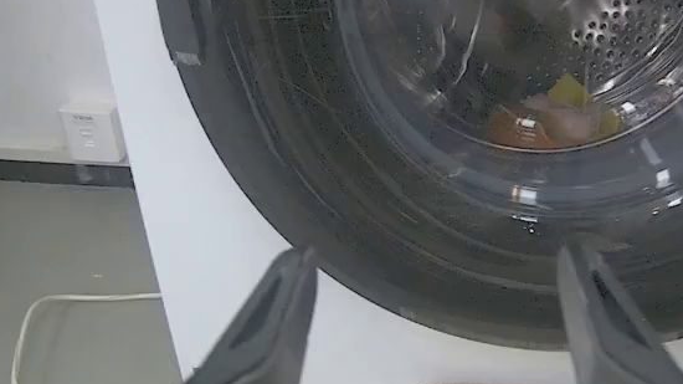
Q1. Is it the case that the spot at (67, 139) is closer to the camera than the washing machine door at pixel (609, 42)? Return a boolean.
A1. False

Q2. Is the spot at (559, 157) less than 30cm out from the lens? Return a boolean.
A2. False

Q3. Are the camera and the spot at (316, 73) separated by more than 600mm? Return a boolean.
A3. False

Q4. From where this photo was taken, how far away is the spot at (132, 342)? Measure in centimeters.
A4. Around 82.2cm

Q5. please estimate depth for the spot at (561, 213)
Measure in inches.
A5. Around 17.0in

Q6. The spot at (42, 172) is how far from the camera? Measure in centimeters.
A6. Around 120.9cm

